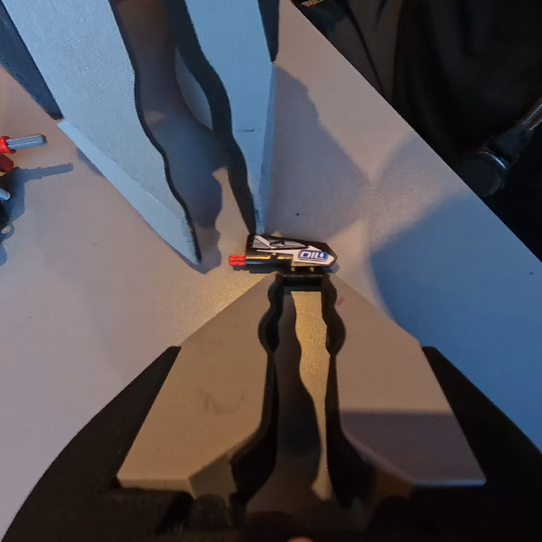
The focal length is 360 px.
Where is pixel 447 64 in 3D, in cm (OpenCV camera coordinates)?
(10.4, -11.7, 21.4)

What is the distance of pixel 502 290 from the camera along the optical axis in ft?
0.466

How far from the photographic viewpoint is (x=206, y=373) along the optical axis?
86 millimetres

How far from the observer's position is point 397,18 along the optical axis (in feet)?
1.033

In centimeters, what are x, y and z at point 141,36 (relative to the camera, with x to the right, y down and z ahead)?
(-6.7, -12.2, 21.5)

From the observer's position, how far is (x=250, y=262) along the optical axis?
0.154 metres

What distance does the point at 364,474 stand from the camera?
0.063 meters

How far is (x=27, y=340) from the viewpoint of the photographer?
0.534 feet

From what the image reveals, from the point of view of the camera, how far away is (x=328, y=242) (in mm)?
161

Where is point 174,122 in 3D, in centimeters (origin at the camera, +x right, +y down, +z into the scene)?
(-4.6, -7.1, 19.3)

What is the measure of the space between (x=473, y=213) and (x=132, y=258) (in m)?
0.155

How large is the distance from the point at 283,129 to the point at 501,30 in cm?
12.1

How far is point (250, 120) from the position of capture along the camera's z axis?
13.8cm

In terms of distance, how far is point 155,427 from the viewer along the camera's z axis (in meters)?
0.073
